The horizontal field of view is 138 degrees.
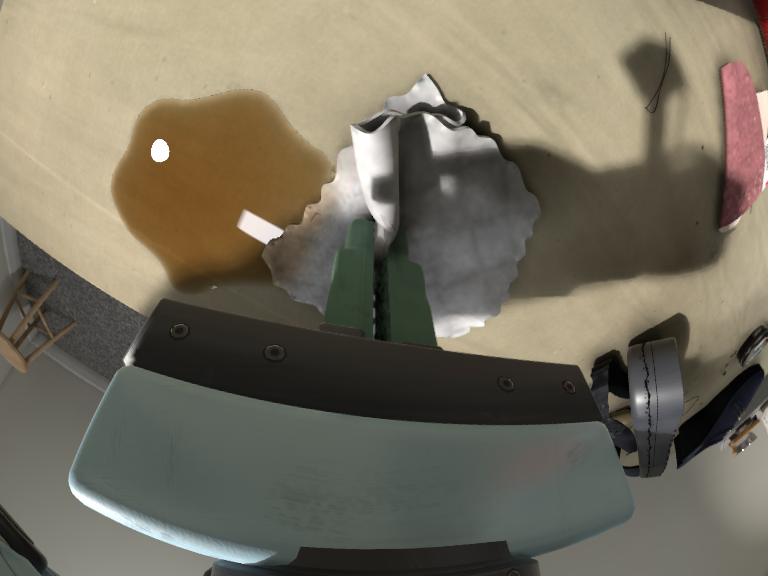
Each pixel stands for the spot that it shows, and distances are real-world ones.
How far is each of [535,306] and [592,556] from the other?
8.205 feet

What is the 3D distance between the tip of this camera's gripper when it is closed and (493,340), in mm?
110

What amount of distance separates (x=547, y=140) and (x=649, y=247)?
114 millimetres

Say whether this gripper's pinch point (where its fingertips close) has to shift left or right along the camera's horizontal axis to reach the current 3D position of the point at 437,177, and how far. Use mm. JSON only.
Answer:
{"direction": "right", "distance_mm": 27}

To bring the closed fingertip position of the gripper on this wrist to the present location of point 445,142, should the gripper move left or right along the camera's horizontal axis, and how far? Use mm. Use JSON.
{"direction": "right", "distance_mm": 28}

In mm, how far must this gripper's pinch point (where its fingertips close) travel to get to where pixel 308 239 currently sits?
32

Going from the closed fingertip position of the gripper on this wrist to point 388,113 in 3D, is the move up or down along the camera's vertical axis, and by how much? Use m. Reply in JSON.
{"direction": "up", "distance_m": 0.039}

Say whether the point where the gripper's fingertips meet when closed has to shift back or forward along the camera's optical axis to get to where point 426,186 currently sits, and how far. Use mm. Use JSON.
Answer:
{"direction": "back", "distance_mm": 21}

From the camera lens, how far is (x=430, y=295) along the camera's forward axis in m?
0.17

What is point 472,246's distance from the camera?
15.6 cm

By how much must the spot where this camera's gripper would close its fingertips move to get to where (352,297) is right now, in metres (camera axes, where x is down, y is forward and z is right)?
(0.025, -0.054, -0.005)

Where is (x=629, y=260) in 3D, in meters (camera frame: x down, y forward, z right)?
(-0.018, 0.166, 0.161)

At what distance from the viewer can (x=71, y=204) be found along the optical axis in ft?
0.42

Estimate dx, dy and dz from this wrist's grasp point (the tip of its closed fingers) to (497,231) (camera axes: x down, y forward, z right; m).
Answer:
(-0.006, 0.000, 0.061)

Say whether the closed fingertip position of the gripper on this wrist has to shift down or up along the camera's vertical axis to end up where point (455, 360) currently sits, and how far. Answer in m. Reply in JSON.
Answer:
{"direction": "down", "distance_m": 0.039}

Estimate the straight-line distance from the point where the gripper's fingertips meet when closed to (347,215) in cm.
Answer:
1.8

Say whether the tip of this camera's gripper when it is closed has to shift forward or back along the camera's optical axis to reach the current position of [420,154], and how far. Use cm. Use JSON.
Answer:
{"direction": "back", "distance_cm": 3.5}

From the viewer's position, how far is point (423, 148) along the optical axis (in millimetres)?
114

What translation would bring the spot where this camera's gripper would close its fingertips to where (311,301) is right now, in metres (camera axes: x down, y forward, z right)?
(0.030, 0.024, -0.036)

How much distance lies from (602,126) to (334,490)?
0.577 feet
